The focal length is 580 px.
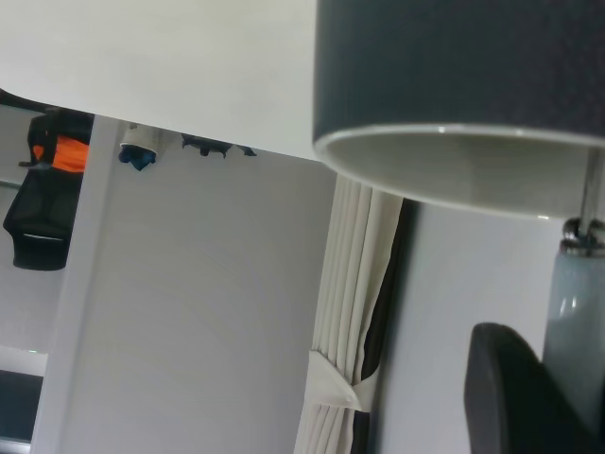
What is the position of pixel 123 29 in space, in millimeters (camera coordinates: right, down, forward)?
(-113, -124, 356)

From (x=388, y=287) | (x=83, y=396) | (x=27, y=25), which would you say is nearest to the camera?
(x=27, y=25)

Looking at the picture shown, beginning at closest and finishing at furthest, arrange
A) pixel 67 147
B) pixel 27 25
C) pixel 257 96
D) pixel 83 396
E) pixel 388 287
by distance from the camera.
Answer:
pixel 27 25
pixel 257 96
pixel 388 287
pixel 83 396
pixel 67 147

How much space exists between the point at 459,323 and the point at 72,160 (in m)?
2.997

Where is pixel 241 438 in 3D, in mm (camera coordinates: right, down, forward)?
(-177, 538, 1530)

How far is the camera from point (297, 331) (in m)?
1.539

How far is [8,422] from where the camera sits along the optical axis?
5.983 metres

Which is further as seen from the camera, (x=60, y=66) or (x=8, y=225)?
(x=8, y=225)

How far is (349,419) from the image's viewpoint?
1.162 meters

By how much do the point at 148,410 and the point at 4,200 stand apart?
200.26 inches

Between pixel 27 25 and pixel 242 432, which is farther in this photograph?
pixel 242 432

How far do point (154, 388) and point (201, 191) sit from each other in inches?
20.71

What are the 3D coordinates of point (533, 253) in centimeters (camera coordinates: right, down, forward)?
(28.7, 2.6, 74.5)

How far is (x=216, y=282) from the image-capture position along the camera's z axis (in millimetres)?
1521

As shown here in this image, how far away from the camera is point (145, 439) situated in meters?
1.510

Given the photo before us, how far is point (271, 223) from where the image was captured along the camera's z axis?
1526 mm

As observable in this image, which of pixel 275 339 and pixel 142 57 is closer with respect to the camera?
pixel 142 57

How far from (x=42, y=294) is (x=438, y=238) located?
5.656 m

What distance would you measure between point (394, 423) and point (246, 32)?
2.966ft

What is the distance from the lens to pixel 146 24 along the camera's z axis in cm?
33.8

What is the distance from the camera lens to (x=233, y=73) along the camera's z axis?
398 mm

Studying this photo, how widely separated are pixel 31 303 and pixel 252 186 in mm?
5141

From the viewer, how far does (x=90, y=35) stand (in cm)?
37.6
